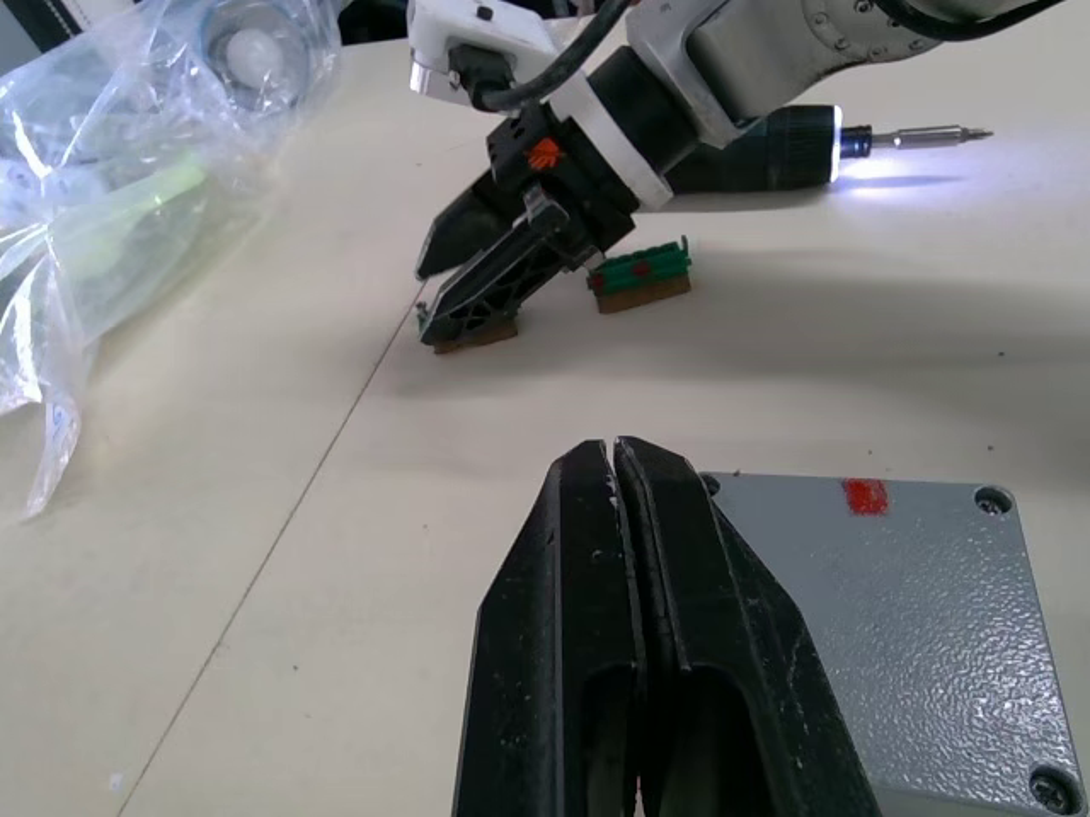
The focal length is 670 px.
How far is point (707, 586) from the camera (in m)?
0.06
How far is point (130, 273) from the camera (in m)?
0.34
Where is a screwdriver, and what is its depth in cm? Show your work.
Location: (792, 152)
Edges: (827, 106), (830, 181)
Apparent span = √((830 - 827)² + (181 - 106)²) = 75 px
Physical span ≈ 3.4 cm
Depth = focal length · physical span / apparent span = 670 · 3.4 / 75 = 30.4 cm
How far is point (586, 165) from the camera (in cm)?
24.2
